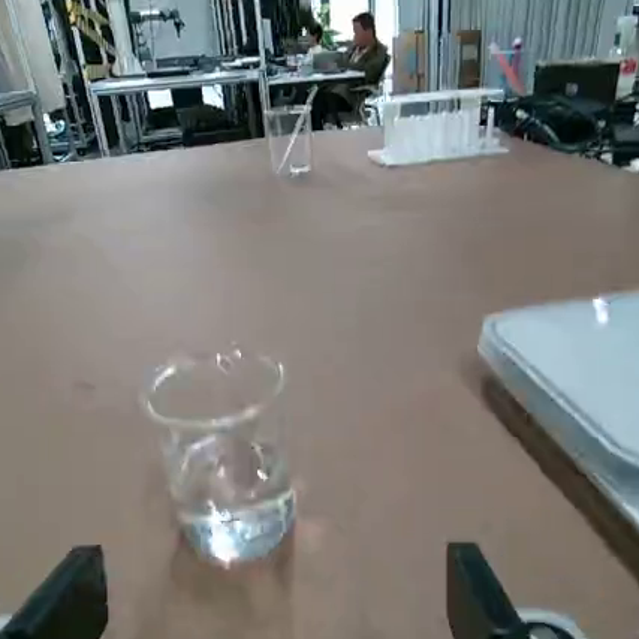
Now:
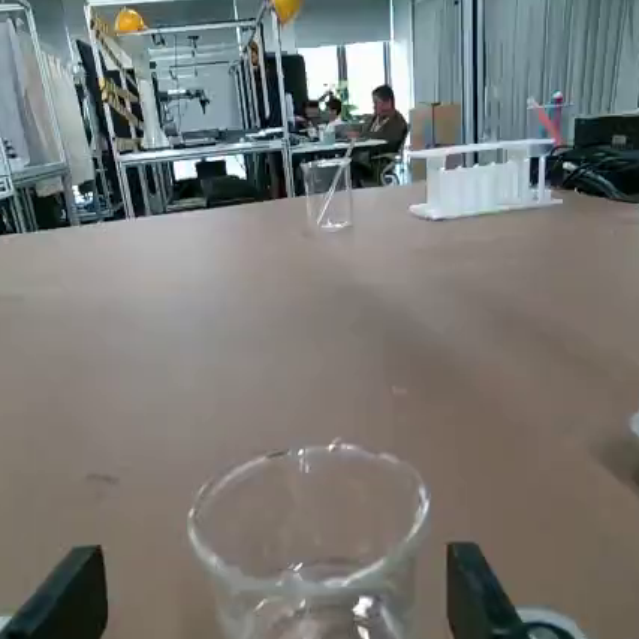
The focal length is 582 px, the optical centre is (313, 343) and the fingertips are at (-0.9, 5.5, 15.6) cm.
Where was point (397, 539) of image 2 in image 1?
[269, 395]
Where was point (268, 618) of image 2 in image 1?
[198, 463]
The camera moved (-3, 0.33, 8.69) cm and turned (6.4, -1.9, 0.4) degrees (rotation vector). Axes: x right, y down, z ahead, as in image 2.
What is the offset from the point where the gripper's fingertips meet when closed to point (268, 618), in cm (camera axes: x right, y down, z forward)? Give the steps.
In image 1: (198, 463)
Lens distortion: small
Without the rotation = (198, 463) rotated by (-6.4, 1.9, -0.4) degrees = (216, 532)
Parallax in y = 532 - 618 = -86 px
Pixels from centre = 532 - 343 = 189 px
Depth = (focal length · move down - pixels from centre · move ahead) / parallax = (582 · 0.33 - 189 · 8.69) / (-86) = (192.06 - 1642.41) / (-86) = -1450.35 / (-86) = 16.9 cm
Right of the camera = (x - centre x) · depth / focal length = (268 - 313) · 16.9 / 582 = -1.3 cm
Down from the camera = (y - centre y) · depth / focal length = (618 - 343) · 16.9 / 582 = 8.0 cm
Offset = (right, down, depth) - fingertips = (-1.3, 8.0, 16.9) - (-0.9, 5.5, 15.6) = (-0.4, 2.5, 1.3) cm
Between the fingers? no
